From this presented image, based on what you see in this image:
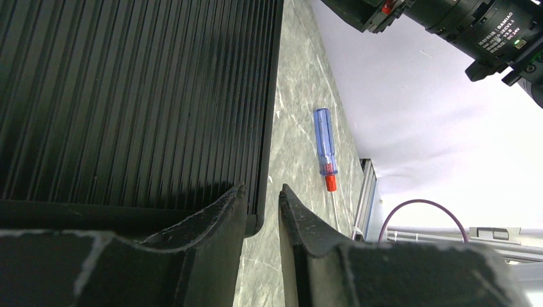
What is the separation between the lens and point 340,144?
0.49 metres

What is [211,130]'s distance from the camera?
0.15 metres

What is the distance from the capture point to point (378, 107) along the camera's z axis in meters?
0.54

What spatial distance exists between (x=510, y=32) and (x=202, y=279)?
0.996ft

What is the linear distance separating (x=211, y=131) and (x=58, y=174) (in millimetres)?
69

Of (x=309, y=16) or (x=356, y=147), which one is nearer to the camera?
(x=309, y=16)

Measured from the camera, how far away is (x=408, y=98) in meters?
0.51

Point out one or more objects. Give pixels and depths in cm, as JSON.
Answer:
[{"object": "briefcase", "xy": [134, 96], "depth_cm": 12.7}]

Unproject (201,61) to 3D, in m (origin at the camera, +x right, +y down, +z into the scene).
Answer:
(-0.037, -0.051, 0.149)

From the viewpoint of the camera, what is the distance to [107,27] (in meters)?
0.12

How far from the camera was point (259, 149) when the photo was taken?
0.17 metres

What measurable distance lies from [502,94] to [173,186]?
0.53 meters

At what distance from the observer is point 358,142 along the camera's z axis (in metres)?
0.62

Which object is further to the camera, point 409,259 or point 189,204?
point 189,204

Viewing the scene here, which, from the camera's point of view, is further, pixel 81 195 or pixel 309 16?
pixel 309 16

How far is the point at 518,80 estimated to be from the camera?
0.26m

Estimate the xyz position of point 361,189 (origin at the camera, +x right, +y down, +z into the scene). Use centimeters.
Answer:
(19.6, 7.4, 59.6)

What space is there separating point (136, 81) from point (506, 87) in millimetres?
532
